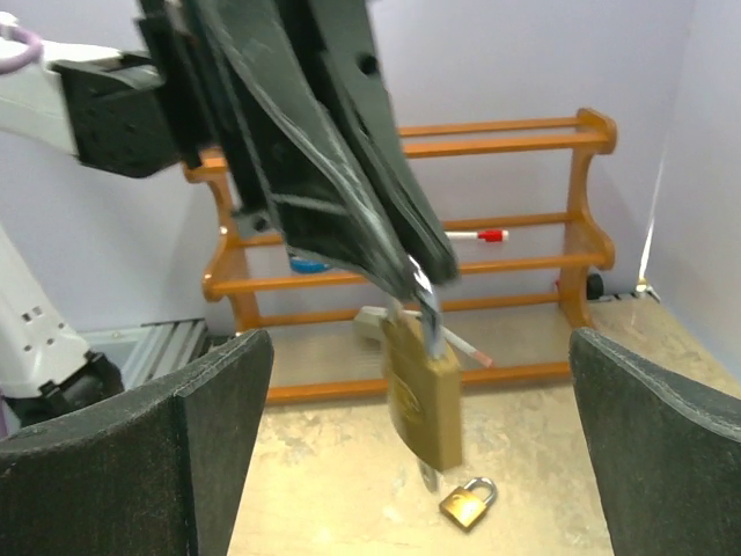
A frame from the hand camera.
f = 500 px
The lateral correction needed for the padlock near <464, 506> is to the right.
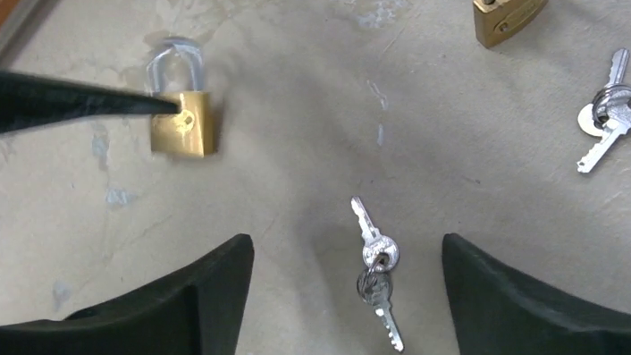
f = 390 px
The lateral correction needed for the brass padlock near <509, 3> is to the right.
